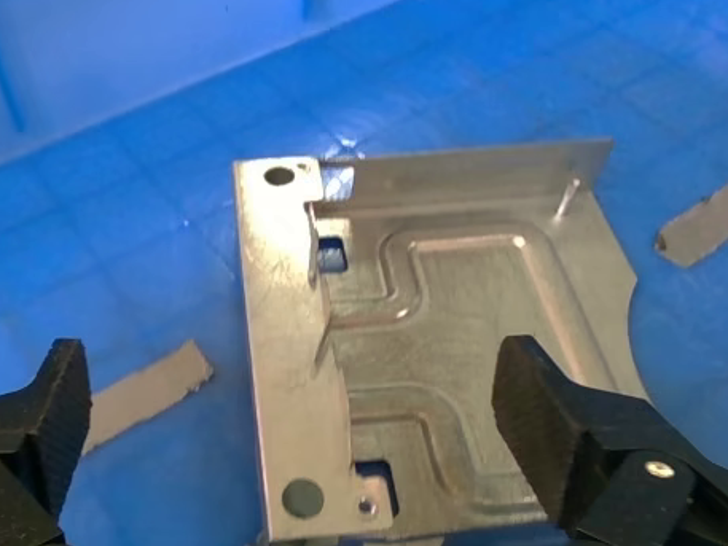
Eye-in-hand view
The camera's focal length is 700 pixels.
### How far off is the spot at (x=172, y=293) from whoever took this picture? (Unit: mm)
The distance from the camera to the spot at (x=172, y=293) is 296 millimeters.

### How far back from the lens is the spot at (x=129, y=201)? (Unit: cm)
Looking through the camera, the spot at (x=129, y=201) is about 33.6 centimeters away.

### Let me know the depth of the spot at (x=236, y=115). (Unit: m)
The estimated depth of the spot at (x=236, y=115) from the camera is 0.387 meters.

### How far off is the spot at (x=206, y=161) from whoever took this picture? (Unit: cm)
The camera sees the spot at (x=206, y=161) at a depth of 35.9 centimeters.

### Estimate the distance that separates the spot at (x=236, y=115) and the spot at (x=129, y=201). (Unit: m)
Straight-line distance, the spot at (x=236, y=115) to the spot at (x=129, y=201): 0.086 meters.

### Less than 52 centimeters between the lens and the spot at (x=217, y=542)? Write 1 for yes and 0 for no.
1

